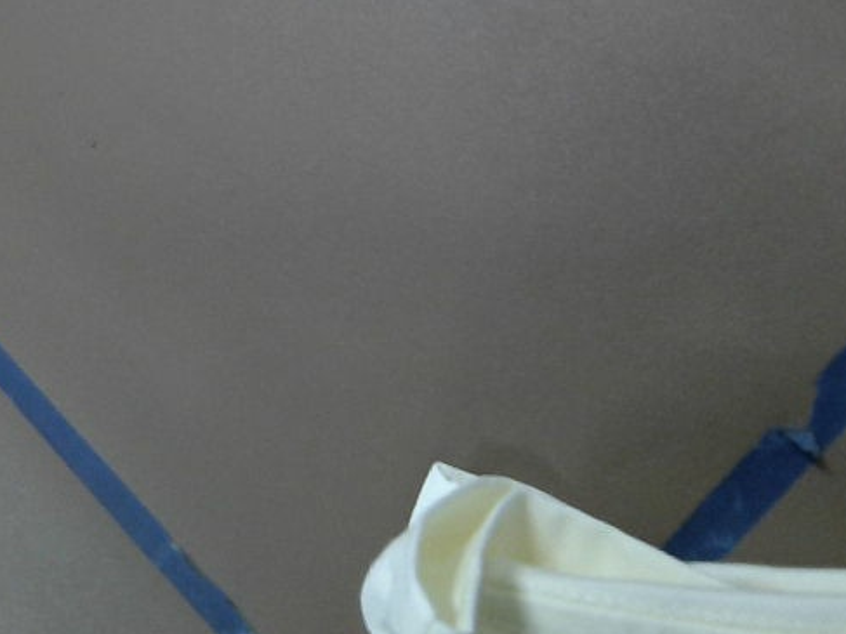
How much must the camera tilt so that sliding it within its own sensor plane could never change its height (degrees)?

19

